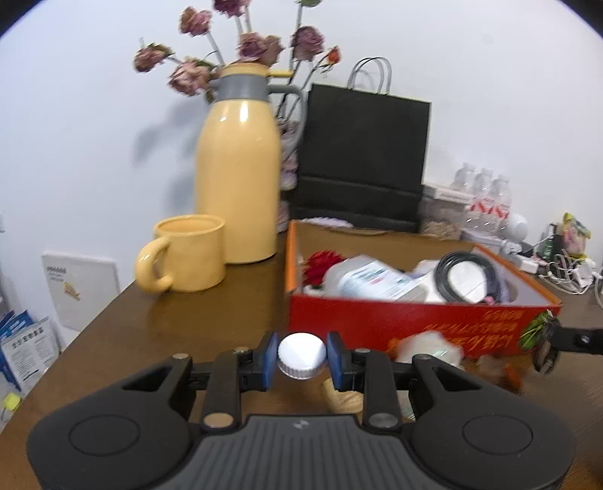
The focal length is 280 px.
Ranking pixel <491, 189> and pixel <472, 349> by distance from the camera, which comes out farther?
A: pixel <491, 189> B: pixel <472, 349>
A
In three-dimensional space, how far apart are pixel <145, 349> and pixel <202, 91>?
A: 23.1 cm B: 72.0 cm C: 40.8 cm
C
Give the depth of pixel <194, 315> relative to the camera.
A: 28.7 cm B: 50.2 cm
A
